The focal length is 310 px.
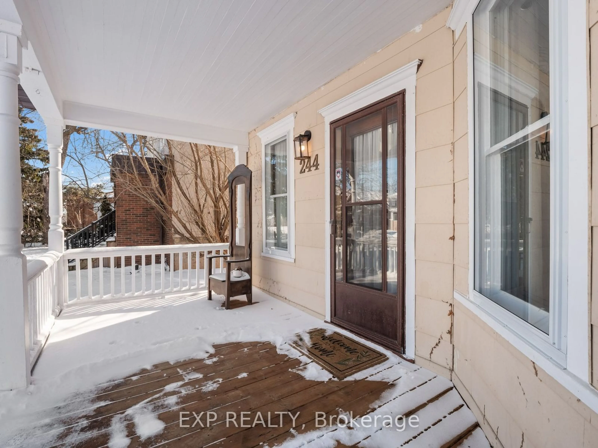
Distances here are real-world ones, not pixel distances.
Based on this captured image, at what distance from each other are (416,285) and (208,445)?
1.73 metres

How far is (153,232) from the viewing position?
8.55 metres

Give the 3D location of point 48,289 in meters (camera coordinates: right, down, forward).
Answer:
(-2.67, 0.70, 3.27)

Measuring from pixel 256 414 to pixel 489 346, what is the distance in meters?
1.33

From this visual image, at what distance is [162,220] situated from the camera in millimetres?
8172

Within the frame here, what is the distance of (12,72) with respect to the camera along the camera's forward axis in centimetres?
199

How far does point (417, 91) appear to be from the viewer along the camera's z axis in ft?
7.75

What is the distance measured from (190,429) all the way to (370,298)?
175cm

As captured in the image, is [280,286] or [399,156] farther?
[280,286]

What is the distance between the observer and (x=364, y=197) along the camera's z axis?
9.40 ft

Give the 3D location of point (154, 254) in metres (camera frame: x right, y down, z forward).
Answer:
(-2.12, 0.45, 4.48)

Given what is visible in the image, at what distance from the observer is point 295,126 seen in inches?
153

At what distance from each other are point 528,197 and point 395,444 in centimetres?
134

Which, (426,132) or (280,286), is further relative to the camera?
(280,286)

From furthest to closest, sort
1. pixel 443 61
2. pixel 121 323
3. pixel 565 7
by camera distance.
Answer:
pixel 121 323
pixel 443 61
pixel 565 7

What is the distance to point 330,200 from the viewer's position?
3.27 m

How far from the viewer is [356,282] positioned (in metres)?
2.99

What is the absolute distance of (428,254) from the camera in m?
2.30

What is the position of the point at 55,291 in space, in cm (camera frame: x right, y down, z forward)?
(-290, 80, 365)

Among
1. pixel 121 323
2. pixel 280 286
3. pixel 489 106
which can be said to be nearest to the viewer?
pixel 489 106

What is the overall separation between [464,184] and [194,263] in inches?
282

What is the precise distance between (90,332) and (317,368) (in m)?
2.32

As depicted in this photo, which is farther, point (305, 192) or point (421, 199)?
point (305, 192)
